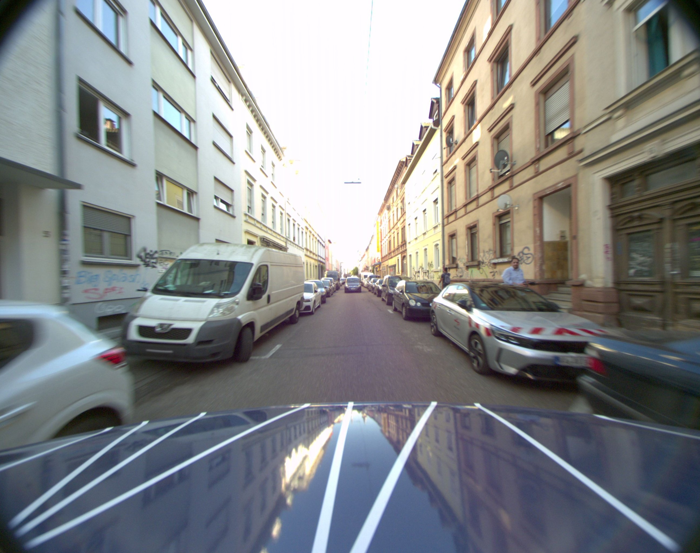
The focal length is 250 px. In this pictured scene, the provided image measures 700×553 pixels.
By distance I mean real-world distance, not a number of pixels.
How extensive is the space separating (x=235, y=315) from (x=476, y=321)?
13.9 feet

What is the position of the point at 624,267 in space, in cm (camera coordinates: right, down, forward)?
(632, -26, 570)

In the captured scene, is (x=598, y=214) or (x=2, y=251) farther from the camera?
(x=598, y=214)

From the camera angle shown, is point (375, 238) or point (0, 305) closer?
point (0, 305)

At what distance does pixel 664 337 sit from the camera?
499 cm

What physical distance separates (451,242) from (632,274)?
999 cm

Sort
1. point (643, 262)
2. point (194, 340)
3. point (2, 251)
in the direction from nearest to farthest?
point (194, 340) → point (2, 251) → point (643, 262)

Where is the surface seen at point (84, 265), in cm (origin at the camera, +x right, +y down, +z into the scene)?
(-582, -29, 537)

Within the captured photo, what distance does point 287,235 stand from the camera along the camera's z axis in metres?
22.0

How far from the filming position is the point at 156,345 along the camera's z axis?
3979 mm

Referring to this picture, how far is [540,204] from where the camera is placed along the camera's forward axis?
7.93 metres

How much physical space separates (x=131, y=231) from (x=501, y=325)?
8.74m

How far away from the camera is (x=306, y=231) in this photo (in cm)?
3164

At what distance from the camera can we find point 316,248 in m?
40.6

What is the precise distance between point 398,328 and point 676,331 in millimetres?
5844

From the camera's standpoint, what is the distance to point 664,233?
16.3 feet

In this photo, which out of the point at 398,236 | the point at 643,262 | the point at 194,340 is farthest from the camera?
the point at 398,236

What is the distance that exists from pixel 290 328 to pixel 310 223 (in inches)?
1120

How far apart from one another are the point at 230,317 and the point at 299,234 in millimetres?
24195

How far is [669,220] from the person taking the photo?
4856 mm

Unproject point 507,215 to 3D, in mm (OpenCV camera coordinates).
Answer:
(6137, -2509, 9637)

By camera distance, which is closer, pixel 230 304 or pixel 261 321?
pixel 230 304

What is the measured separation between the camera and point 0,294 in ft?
13.8
